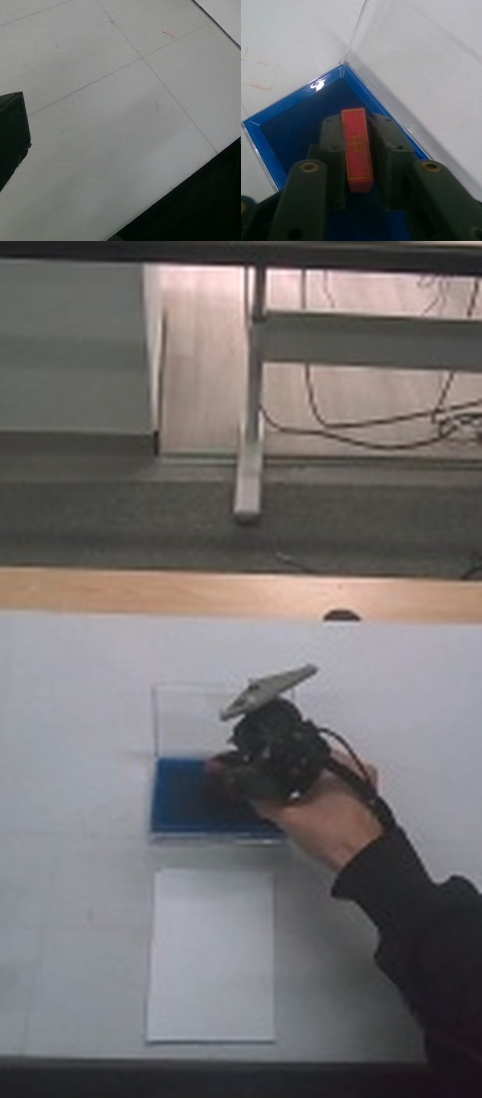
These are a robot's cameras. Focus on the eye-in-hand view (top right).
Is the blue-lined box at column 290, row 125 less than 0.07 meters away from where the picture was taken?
No
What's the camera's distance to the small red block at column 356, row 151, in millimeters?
91 millimeters from the camera.
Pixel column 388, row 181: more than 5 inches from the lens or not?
No
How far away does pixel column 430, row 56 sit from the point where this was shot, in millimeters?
It's 185 millimeters away.
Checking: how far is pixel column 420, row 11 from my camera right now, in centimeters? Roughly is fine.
About 21 centimeters from the camera.
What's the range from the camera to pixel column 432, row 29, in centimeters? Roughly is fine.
The depth is 20 centimeters.
